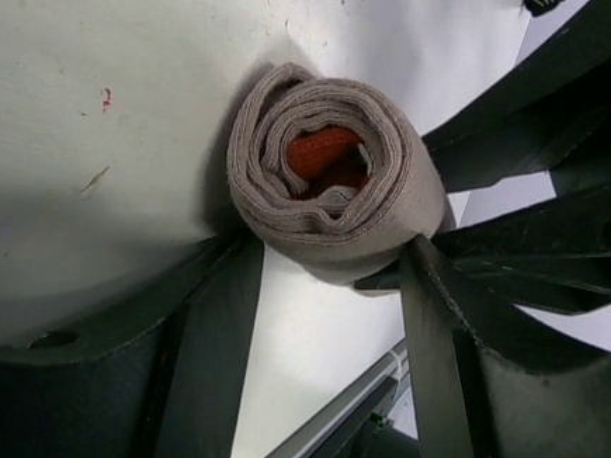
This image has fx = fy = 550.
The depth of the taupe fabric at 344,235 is 11.9 centimetres.
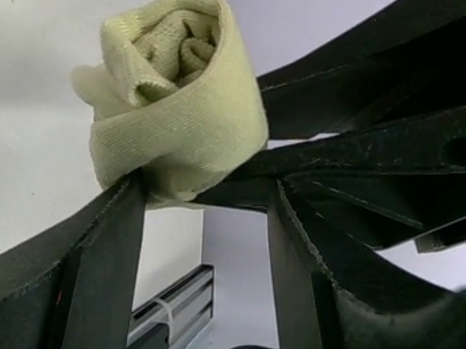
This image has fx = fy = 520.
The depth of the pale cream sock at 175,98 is 11.4 centimetres.
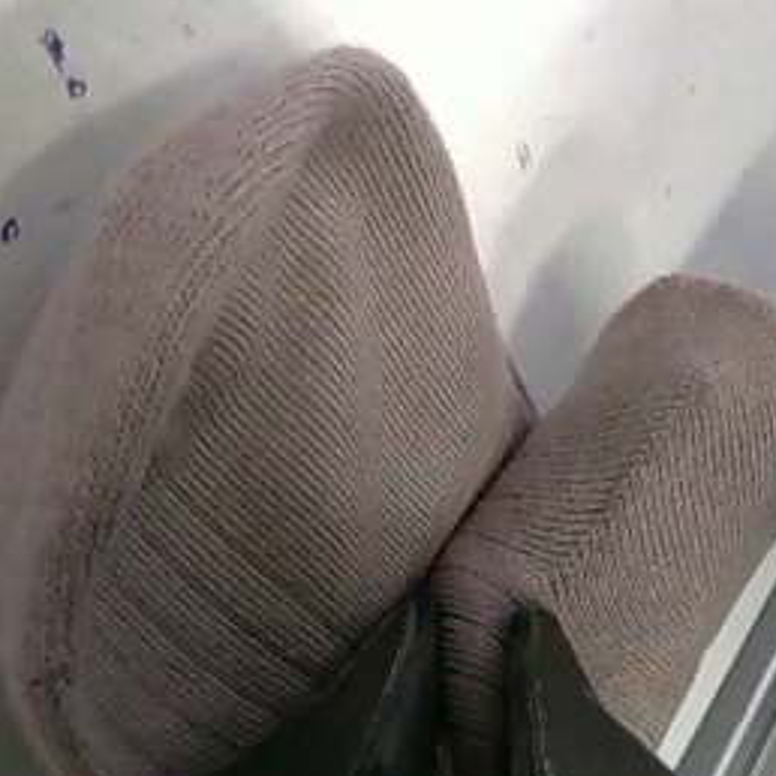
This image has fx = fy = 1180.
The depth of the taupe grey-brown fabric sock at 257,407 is 11.6 centimetres.
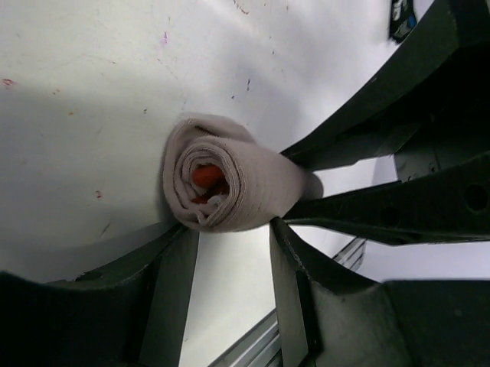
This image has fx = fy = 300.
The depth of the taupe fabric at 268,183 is 12.2 centimetres.
